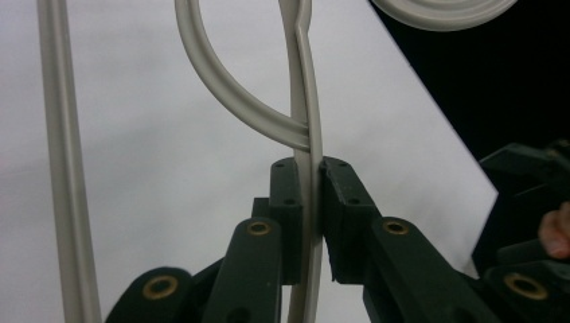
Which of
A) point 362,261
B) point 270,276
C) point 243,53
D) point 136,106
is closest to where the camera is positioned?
point 270,276

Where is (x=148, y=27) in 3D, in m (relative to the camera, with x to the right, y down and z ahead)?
(-0.111, -0.109, 0.235)

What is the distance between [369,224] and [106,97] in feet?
0.641

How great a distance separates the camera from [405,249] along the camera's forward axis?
60 mm

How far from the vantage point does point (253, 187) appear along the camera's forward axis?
0.233 m

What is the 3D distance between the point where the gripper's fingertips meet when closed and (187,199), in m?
0.116

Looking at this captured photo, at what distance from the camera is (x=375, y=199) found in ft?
1.033

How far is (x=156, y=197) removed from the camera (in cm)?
18.8

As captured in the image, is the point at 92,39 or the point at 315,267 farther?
the point at 92,39

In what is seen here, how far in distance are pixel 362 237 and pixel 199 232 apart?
5.78 inches

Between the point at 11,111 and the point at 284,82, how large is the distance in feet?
0.709

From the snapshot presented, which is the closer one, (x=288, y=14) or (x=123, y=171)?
(x=288, y=14)

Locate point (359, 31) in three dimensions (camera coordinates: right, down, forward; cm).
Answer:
(11.6, -20.3, 45.3)

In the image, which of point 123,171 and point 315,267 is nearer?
point 315,267

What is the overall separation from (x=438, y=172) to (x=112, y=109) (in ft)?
1.345

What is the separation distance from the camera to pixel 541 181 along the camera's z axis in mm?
224

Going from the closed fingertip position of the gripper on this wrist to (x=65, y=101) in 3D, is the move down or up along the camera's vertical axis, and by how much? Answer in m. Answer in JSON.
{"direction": "up", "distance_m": 0.034}

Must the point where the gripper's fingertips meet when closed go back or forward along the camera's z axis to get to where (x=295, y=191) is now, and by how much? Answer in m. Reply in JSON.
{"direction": "back", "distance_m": 0.034}

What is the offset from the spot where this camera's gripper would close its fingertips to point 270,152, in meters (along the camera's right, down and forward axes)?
(-0.022, -0.015, 0.144)

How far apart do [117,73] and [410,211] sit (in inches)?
12.77

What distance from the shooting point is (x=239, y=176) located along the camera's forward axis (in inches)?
9.05

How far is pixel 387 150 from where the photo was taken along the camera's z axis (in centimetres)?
36.8

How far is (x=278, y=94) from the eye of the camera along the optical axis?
0.293 meters

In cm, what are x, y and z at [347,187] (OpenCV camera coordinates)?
(1.7, 0.7, 8.0)

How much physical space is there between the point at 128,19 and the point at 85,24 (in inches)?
1.27

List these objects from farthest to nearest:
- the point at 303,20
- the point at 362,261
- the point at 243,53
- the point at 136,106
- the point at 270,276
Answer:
the point at 243,53, the point at 136,106, the point at 303,20, the point at 362,261, the point at 270,276

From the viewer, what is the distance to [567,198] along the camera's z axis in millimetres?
211
